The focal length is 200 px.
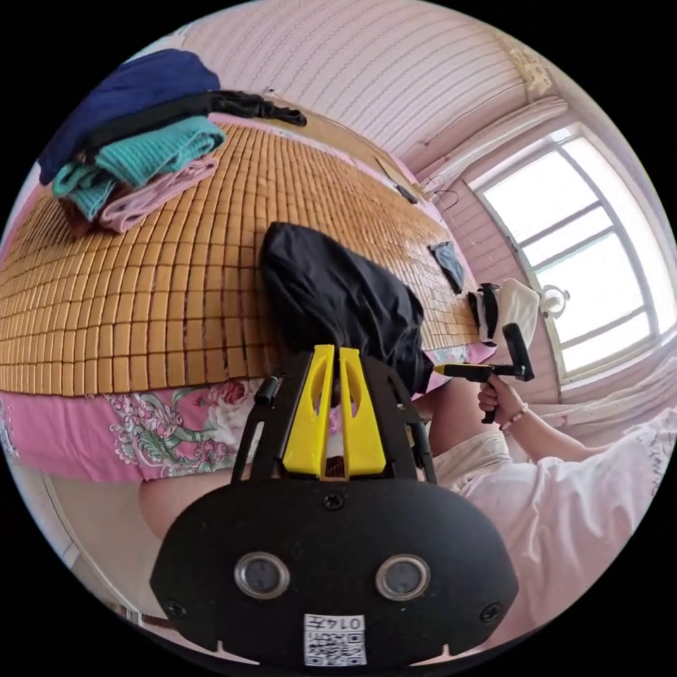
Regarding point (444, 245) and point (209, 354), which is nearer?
point (209, 354)

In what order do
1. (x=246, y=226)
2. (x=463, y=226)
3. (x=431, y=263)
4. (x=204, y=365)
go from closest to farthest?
1. (x=204, y=365)
2. (x=246, y=226)
3. (x=431, y=263)
4. (x=463, y=226)

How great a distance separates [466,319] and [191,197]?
0.97m

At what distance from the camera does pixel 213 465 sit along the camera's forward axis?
0.602 feet

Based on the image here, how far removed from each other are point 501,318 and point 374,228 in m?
0.67

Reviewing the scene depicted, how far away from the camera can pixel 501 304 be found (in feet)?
2.29

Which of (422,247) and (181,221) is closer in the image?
(181,221)

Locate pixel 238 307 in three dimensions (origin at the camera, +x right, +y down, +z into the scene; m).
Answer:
(-0.134, -0.050, 0.237)

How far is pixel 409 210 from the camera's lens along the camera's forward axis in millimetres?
807

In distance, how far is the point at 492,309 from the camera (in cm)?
74.4

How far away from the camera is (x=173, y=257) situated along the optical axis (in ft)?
0.64

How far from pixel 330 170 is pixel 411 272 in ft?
1.46

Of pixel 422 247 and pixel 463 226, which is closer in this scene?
pixel 422 247

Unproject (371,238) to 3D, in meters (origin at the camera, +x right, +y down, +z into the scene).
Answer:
(0.085, -0.295, 0.498)

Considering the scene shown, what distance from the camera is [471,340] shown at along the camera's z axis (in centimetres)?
71.8

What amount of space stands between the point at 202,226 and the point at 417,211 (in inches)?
40.93

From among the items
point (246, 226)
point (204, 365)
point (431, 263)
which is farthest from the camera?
point (431, 263)

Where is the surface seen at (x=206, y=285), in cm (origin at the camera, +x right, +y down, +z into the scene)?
(-17.6, -7.7, 21.9)

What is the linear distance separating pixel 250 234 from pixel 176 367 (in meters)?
0.23

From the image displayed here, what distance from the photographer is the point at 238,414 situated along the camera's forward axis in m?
0.20

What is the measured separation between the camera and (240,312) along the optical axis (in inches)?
9.31

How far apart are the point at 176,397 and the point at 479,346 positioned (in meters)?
1.01

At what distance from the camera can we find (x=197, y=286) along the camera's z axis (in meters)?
0.21
